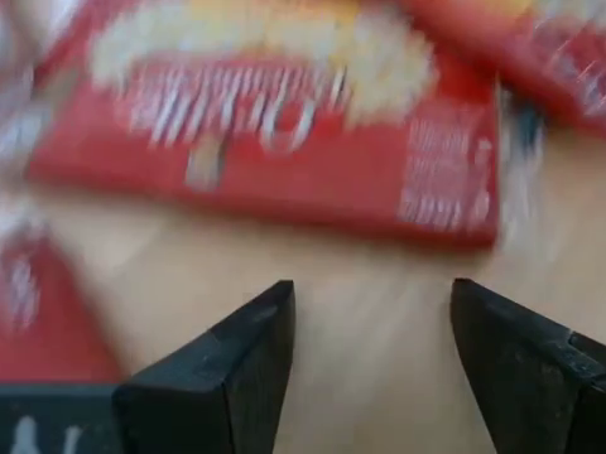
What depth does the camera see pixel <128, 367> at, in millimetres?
The depth of pixel <128, 367> is 104 mm.
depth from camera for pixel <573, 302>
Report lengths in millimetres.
The camera sees pixel <573, 302> at a depth of 102 mm.
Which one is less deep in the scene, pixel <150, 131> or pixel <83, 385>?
Of pixel <150, 131> and pixel <83, 385>, the one in front from the camera's view is pixel <83, 385>.
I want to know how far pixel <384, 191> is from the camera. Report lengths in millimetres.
The distance from the camera to pixel <384, 191> is 104 mm.
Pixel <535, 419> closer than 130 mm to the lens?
yes
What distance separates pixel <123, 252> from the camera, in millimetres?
In camera coordinates, pixel <123, 252> has a depth of 120 mm.
